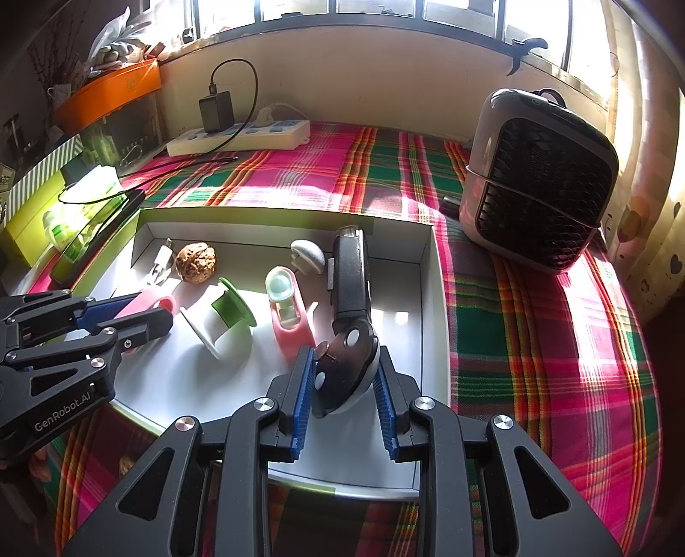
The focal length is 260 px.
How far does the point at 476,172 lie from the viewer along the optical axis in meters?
0.159

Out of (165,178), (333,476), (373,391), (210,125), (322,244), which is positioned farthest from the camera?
(210,125)

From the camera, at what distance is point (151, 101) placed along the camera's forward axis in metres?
0.344

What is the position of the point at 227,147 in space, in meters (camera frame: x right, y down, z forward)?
(-0.172, -0.212, 0.333)

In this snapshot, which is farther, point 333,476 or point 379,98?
point 379,98

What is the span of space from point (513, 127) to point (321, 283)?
165mm

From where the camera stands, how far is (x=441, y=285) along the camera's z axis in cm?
12.3

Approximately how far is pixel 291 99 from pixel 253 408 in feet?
1.622

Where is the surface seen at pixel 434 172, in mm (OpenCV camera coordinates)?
(117, -143, 291)

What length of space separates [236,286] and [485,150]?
195 mm

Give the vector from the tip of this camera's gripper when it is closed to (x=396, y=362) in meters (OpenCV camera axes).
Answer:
(0.029, 0.004, 0.006)

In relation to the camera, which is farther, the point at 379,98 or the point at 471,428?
the point at 379,98

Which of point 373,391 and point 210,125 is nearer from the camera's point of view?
point 373,391

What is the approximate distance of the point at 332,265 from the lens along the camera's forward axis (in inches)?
5.96

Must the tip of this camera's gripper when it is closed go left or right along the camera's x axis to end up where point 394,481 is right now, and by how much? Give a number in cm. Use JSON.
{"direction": "right", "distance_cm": 2.4}

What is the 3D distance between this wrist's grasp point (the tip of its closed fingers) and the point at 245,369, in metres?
0.053

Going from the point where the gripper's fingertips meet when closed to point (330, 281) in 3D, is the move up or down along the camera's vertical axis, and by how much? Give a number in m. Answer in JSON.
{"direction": "up", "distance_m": 0.039}

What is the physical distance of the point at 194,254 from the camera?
154mm

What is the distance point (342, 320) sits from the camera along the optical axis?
127 mm

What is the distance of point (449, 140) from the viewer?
382 millimetres

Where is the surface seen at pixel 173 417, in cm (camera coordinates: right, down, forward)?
(-9.1, 7.1, 10.9)

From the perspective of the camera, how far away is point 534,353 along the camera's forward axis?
13.6 cm

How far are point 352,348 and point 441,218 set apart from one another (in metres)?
0.167

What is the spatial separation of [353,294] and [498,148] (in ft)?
0.445

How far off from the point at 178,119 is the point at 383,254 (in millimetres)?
579

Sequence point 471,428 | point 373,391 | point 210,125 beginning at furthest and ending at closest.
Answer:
point 210,125 > point 373,391 > point 471,428

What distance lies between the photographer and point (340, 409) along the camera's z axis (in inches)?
3.81
